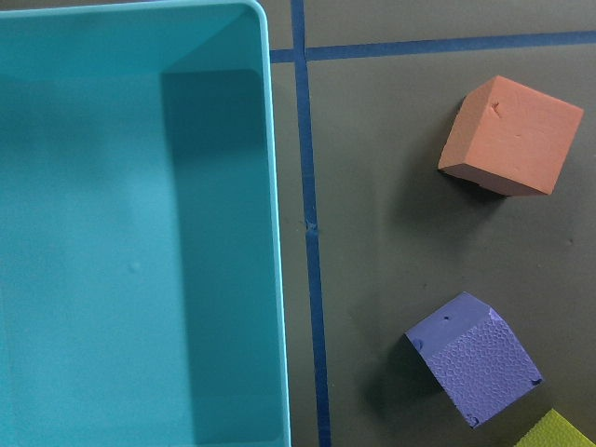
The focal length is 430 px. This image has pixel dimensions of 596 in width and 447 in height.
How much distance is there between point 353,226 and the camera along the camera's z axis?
13.60 inches

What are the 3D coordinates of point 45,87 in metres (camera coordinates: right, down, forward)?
(-0.197, -0.108, 0.335)

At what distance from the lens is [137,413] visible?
355 millimetres

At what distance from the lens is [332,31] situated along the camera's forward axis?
0.334 meters

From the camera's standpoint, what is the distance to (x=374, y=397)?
0.356 meters

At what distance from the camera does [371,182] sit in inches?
13.49

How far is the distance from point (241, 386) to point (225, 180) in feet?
0.550

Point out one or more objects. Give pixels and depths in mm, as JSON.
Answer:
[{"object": "teal box", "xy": [140, 233], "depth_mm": 344}]

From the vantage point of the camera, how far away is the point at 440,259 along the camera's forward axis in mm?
348

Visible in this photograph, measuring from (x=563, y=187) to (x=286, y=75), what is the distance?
23.7 cm

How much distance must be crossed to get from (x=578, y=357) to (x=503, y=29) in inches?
10.66

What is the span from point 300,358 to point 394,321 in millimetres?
82

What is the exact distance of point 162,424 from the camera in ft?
1.167

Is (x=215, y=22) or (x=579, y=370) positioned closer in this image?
(x=215, y=22)

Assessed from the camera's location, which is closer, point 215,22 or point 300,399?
point 215,22

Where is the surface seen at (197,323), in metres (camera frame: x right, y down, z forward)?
(-0.081, 0.079, 0.350)

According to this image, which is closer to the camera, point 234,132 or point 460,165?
point 460,165

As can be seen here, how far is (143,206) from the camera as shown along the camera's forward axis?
34.3 centimetres
